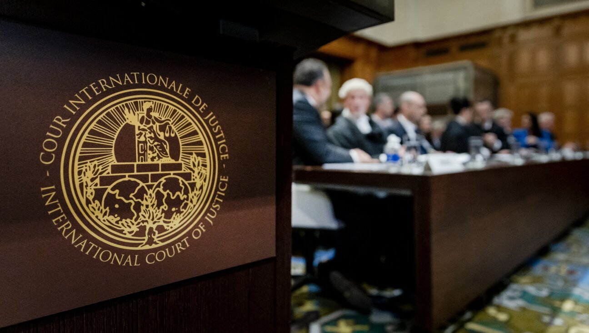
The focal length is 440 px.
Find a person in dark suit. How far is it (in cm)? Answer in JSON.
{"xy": [326, 153], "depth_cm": 230.4}
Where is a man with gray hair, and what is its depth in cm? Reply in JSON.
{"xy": [311, 119], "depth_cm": 225.6}
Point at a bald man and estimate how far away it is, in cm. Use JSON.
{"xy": [410, 118], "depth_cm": 384.8}
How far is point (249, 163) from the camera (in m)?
0.894
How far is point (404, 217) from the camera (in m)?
2.002
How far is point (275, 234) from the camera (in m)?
0.931
